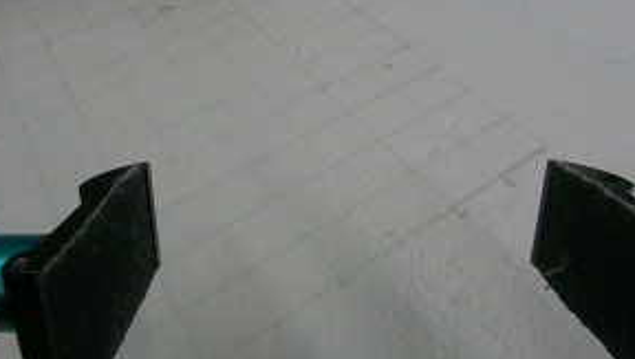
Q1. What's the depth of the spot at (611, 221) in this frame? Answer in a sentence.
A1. The estimated depth of the spot at (611, 221) from the camera is 82 mm.

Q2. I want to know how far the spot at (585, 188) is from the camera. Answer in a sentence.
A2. The range from the camera to the spot at (585, 188) is 88 mm.

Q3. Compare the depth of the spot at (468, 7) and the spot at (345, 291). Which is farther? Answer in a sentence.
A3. Of the two, the spot at (468, 7) and the spot at (345, 291), the farther is the spot at (468, 7).

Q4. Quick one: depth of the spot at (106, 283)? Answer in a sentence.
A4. From the viewpoint of this photo, the spot at (106, 283) is 79 mm away.

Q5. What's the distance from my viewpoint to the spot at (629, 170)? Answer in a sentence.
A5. The range from the camera to the spot at (629, 170) is 175 mm.

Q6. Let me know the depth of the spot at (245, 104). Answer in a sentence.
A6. In this image, the depth of the spot at (245, 104) is roughly 205 mm.

